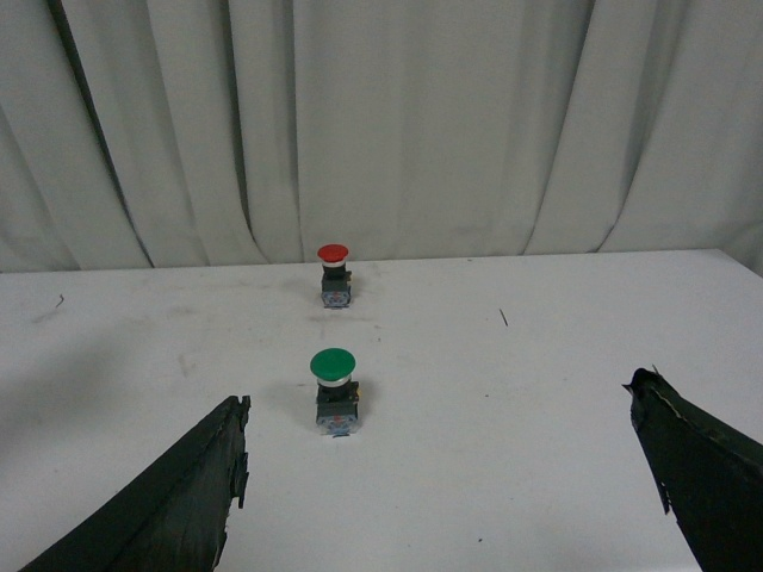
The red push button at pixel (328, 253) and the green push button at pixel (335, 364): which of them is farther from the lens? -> The red push button.
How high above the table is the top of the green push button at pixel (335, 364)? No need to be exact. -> 3 inches.
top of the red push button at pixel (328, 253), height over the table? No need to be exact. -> 3 inches.
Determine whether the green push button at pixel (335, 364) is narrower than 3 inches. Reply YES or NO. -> YES.
